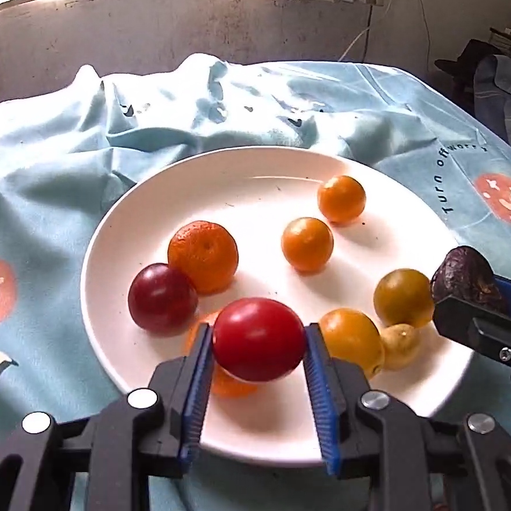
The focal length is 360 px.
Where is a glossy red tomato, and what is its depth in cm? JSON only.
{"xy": [258, 338], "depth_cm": 10.3}
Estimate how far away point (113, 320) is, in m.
0.186
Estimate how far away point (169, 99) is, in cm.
41.2
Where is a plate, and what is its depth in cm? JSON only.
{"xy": [252, 191], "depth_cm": 29.4}
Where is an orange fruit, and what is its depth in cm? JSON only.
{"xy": [204, 251], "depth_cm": 20.8}
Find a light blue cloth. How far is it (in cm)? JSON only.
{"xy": [0, 198], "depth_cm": 22.4}
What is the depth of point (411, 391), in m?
0.172
